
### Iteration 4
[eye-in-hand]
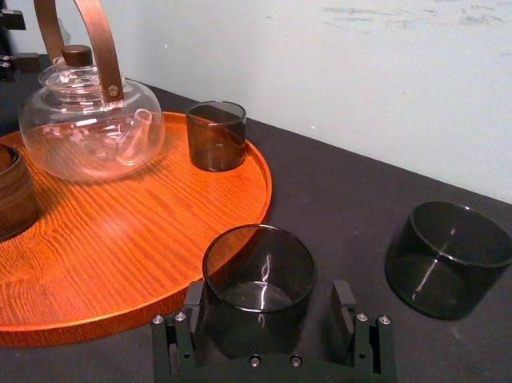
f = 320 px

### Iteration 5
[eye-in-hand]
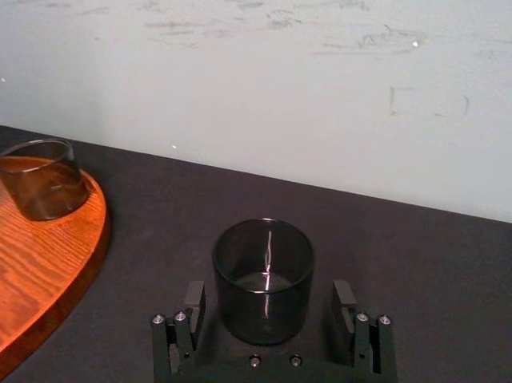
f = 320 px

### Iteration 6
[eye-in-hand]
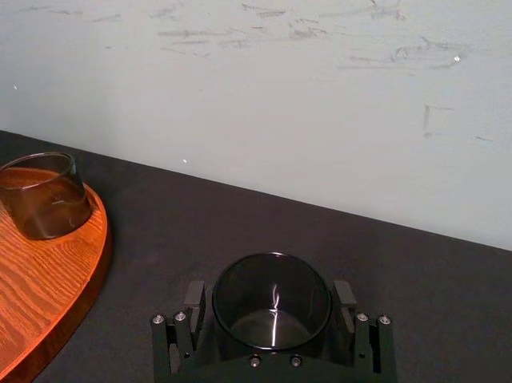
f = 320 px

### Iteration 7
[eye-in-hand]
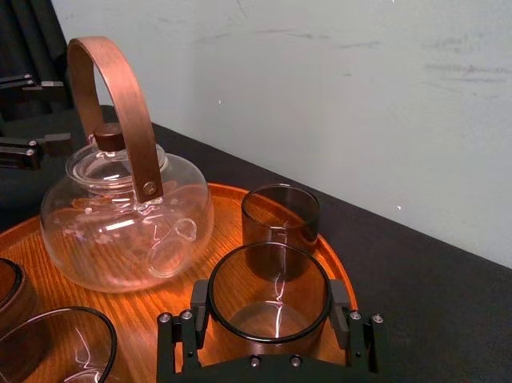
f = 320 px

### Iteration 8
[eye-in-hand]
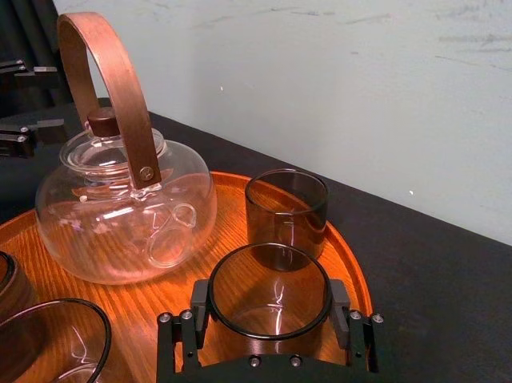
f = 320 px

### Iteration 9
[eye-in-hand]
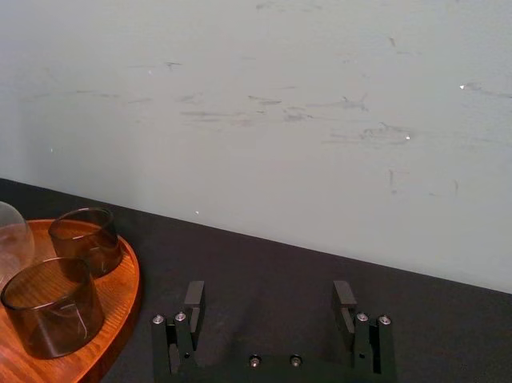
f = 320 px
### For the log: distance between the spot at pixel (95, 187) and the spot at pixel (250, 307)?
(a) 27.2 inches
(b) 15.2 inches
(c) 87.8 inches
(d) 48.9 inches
b

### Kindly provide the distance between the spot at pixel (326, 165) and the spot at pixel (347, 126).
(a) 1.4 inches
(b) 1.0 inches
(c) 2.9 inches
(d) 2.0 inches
d

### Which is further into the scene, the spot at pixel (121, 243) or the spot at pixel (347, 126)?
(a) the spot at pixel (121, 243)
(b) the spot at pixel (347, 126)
a

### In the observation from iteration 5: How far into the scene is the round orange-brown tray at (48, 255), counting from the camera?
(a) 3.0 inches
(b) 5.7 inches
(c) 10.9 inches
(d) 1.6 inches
c

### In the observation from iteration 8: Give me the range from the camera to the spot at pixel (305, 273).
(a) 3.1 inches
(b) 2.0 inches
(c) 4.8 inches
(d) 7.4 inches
d

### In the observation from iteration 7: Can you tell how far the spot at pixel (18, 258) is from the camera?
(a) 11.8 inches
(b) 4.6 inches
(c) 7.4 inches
a

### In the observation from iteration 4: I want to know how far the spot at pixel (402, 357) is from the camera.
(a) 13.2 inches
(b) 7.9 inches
b

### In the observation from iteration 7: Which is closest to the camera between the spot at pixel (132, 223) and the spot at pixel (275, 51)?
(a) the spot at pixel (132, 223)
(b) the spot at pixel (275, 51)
a

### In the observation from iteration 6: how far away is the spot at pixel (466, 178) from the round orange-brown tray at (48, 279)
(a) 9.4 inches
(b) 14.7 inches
b

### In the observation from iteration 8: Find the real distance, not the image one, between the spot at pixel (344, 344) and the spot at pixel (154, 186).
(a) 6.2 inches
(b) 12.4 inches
a

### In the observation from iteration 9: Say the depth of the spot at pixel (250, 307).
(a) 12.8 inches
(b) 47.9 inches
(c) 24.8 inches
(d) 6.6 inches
a

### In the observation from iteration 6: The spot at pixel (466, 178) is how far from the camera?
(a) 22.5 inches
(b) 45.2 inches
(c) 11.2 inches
c

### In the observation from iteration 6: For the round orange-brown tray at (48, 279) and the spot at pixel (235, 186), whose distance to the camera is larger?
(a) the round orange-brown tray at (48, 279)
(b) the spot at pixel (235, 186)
b

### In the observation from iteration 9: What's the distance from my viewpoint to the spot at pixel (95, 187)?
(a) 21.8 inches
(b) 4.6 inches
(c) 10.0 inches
a

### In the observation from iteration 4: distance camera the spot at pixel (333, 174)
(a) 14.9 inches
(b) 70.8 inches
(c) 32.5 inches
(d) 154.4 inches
a

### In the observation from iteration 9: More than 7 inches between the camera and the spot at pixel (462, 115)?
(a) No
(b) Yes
b

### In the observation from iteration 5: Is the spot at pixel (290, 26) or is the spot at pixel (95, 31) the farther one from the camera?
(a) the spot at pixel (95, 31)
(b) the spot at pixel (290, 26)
a

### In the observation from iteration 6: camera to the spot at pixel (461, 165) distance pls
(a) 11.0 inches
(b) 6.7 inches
a

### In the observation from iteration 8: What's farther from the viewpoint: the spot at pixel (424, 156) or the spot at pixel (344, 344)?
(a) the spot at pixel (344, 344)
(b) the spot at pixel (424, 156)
b

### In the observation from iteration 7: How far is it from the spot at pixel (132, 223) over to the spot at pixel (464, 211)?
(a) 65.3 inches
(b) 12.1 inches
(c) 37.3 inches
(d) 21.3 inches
b

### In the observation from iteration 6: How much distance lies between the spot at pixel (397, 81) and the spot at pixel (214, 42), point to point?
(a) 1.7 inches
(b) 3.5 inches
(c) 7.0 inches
c

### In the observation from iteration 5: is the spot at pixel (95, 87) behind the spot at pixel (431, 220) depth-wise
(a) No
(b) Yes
b

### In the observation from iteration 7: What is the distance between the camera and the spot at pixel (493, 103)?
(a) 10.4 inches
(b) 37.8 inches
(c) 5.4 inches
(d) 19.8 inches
a

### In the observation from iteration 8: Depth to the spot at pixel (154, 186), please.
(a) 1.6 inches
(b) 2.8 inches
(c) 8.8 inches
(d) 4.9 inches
c

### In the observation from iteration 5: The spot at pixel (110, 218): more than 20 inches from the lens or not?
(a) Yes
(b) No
b

